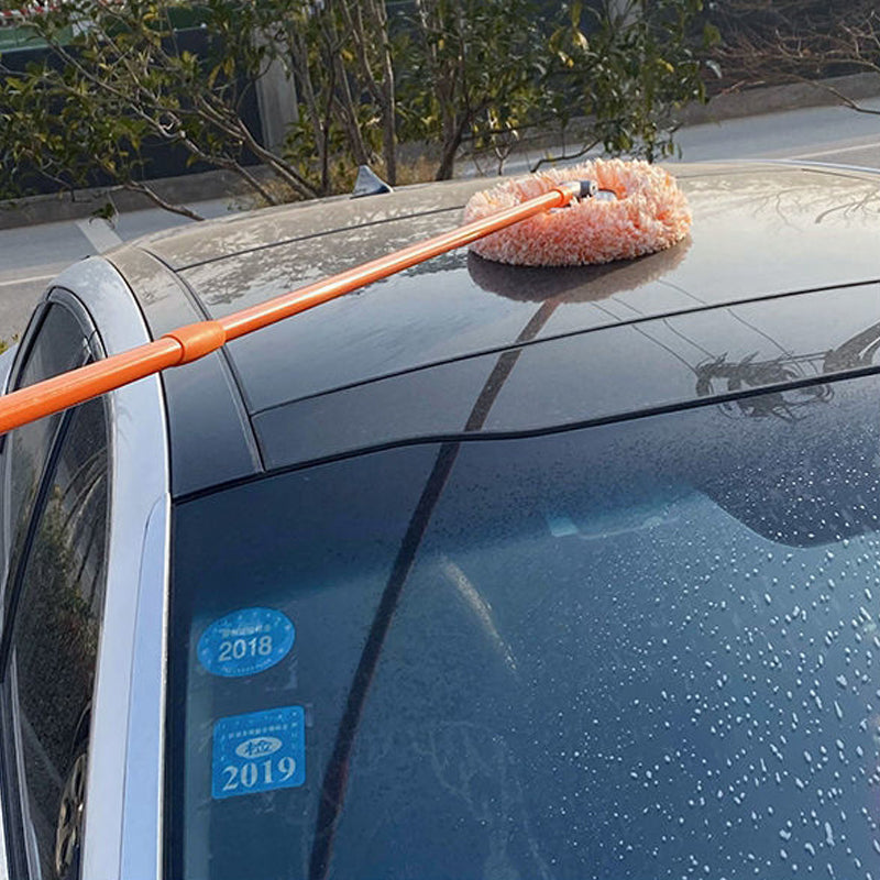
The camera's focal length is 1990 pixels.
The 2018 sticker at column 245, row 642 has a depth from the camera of 172 centimeters.
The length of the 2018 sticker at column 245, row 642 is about 9 centimeters.
